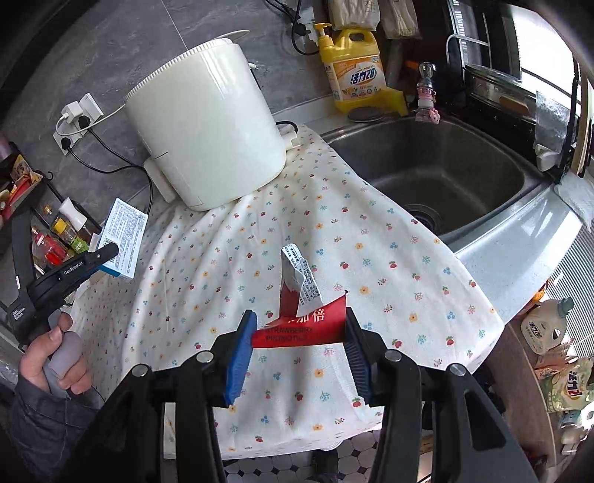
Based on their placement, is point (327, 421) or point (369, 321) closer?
point (327, 421)

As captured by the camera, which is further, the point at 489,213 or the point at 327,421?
the point at 489,213

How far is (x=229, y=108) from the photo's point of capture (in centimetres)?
25.3

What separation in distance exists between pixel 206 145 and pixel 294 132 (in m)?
0.183

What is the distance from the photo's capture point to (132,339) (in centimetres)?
24.9

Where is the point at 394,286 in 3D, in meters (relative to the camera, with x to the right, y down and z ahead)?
(0.086, 0.028, 0.185)

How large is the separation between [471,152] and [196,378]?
0.531 m

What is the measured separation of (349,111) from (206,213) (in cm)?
38.9

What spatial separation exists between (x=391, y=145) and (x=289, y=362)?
1.575ft

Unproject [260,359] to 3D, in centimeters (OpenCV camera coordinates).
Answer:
(-3.3, 9.6, 19.1)

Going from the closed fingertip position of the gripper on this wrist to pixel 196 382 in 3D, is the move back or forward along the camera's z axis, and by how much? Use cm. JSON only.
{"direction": "back", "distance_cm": 7.1}

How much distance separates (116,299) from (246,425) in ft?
1.171

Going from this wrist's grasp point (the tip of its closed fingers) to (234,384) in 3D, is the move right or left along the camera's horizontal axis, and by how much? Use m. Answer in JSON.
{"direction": "left", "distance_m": 0.022}

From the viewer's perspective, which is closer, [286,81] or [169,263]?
[169,263]

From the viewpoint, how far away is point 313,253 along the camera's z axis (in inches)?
8.96

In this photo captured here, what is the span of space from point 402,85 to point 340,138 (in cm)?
28.1

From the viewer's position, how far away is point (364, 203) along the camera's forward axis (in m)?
0.244

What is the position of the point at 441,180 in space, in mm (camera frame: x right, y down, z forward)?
(336, -173, 431)

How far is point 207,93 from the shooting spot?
8.90 inches

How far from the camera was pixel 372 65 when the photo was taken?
14.50 inches

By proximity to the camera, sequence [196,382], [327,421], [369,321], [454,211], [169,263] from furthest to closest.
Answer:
[454,211] → [169,263] → [369,321] → [327,421] → [196,382]

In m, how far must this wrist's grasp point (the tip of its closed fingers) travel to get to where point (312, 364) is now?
0.065

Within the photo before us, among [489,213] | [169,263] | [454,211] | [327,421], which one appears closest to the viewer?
[327,421]

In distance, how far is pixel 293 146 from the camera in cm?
38.7

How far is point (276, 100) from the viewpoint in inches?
18.19

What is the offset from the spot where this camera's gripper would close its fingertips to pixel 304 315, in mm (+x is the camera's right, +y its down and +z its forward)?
(2, -7, -21)

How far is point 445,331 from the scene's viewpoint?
5.89 inches
